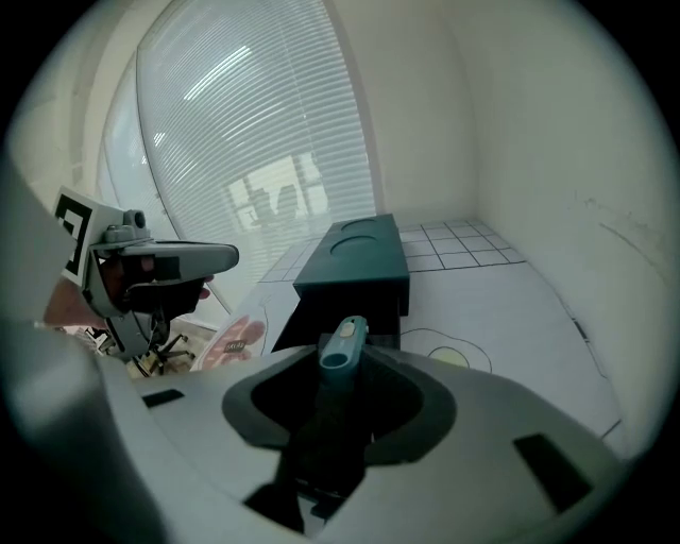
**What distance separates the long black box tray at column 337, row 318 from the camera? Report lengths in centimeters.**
about 21.9 cm

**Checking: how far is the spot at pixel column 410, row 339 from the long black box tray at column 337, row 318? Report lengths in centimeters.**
about 10.0 cm

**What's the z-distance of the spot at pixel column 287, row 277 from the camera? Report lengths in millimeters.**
about 363 mm

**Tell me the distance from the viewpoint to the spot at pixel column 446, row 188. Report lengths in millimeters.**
about 355 mm

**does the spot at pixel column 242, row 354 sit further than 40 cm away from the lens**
nope

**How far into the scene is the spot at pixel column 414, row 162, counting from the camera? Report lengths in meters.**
about 0.342 m

